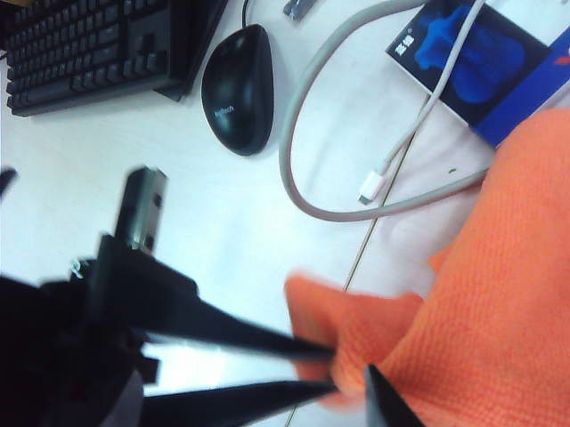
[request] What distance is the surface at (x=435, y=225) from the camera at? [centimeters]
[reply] 25.9 centimeters.
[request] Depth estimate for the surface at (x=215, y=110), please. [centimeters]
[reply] 33.1 centimeters.
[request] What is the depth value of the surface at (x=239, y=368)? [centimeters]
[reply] 33.8 centimeters.
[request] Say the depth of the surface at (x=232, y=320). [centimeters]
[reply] 13.5 centimeters.
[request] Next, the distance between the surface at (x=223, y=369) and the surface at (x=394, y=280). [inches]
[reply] 6.8 inches.
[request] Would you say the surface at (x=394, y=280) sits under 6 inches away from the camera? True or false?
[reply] False.
